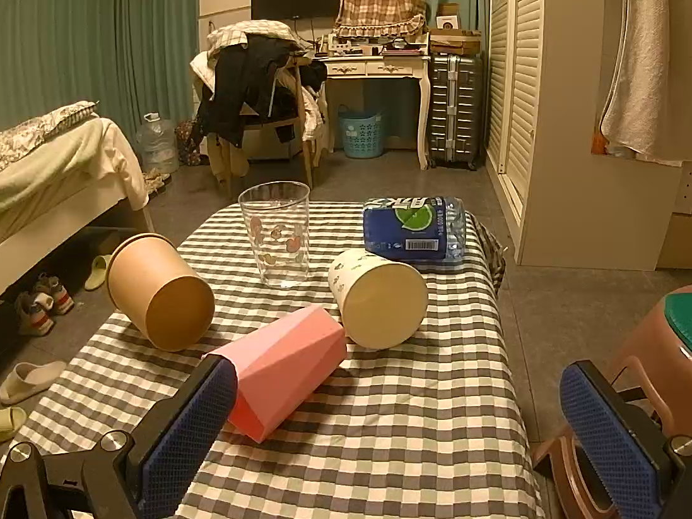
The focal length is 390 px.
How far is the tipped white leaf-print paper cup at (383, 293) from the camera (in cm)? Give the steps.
Real size ≈ 7.0 cm
Endpoints: (337, 307), (425, 282)
Size in pixels = sqrt((425 - 337)^2 + (307 - 282)^2) = 91 px
Distance = focal length * real size / size in pixels = 390 * 7.0 / 91 = 30.0 cm
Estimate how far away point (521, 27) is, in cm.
147.8
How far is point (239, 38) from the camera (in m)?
1.38
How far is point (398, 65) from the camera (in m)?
2.08
